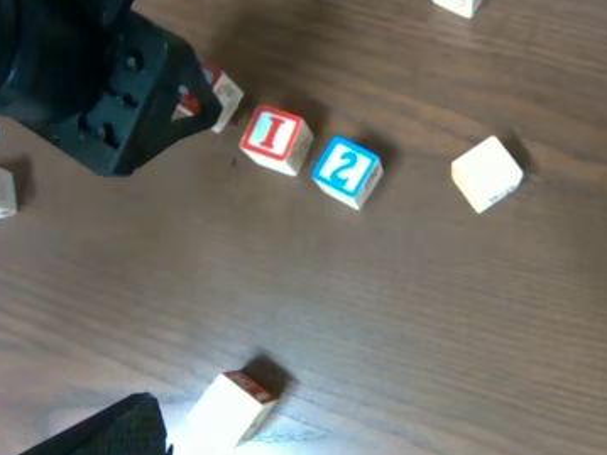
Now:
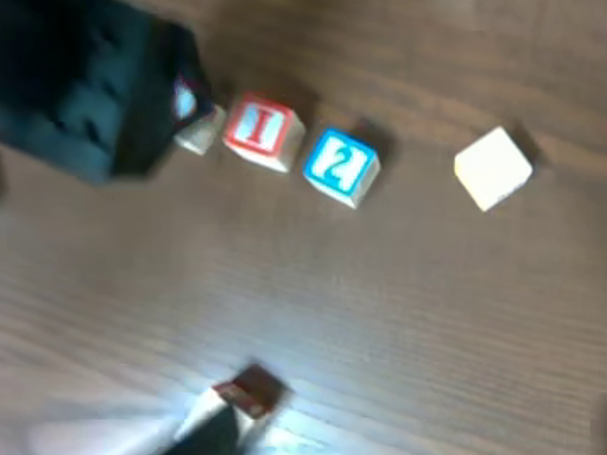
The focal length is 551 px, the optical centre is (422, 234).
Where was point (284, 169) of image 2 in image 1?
[294, 173]
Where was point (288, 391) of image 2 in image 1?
[293, 380]
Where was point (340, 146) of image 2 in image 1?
[346, 151]
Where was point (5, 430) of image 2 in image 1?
[26, 415]
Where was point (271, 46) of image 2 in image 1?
[283, 61]
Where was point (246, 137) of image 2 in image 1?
[259, 142]
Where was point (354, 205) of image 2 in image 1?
[357, 206]
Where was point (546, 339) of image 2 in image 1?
[537, 333]
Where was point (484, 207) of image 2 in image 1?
[479, 209]
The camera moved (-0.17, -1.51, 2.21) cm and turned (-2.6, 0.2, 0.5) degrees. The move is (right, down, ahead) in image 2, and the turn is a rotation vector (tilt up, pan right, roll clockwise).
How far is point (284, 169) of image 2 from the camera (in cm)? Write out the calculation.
Same point in image 1: (294, 173)
Lens distortion: small
With the camera's turn undone = (294, 173) rotated by (2.6, -0.2, -0.5) degrees = (291, 149)
Shift in y = 149 - 169 = -20 px
Pixels from centre = 149 - 234 = -85 px
Depth = (focal length * move down - pixels from centre * move ahead) / shift = (551 * (-1.51) - (-85) * 2.21) / (-20) = (-832.01 - (-187.85)) / (-20) = -644.16 / (-20) = 32.2 cm
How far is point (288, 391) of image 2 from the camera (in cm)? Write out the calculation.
Same point in image 1: (293, 380)
Lens distortion: small
With the camera's turn undone = (293, 380) rotated by (2.6, -0.2, -0.5) degrees = (294, 355)
Shift in y = 355 - 391 = -36 px
Pixels from centre = 355 - 234 = 121 px
Depth = (focal length * move down - pixels from centre * move ahead) / shift = (551 * (-1.51) - 121 * 2.21) / (-36) = (-832.01 - 267.41) / (-36) = -1099.42 / (-36) = 30.5 cm
